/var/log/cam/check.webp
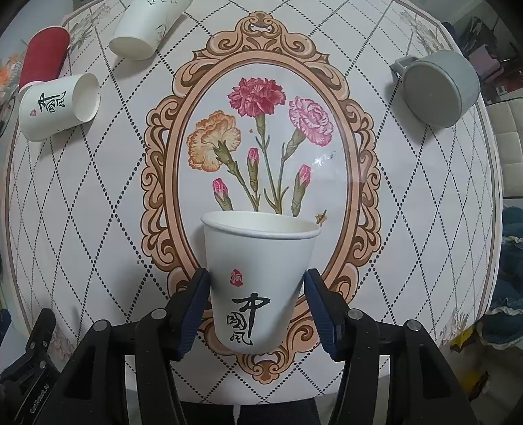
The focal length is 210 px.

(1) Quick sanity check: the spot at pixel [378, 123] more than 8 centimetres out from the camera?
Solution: Yep.
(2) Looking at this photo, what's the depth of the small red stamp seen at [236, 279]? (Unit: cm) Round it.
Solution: 10 centimetres.
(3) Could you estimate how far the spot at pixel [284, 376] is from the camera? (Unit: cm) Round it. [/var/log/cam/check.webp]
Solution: 17 centimetres.
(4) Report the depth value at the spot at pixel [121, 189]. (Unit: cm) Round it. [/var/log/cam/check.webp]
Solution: 16 centimetres.
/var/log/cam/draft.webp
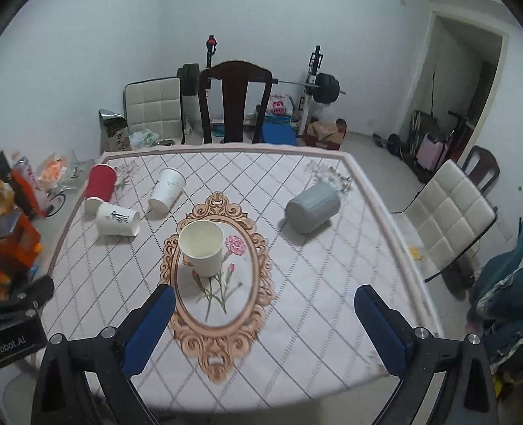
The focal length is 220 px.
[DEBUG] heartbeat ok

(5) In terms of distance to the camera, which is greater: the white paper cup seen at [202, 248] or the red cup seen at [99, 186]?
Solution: The red cup.
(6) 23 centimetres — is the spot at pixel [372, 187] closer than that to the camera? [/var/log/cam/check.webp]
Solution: Yep.
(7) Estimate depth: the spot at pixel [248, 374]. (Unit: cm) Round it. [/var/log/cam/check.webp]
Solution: 16 centimetres.
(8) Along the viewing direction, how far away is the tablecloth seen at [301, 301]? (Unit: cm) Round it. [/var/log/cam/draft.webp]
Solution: 35 centimetres.
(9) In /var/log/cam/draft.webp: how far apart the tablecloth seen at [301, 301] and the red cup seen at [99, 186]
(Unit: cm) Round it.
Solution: 52 centimetres.
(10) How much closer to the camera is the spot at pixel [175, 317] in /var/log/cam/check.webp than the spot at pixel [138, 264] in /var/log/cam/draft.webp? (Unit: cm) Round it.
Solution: 30 centimetres.
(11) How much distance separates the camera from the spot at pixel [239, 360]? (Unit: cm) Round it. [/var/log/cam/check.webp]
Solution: 16 centimetres.
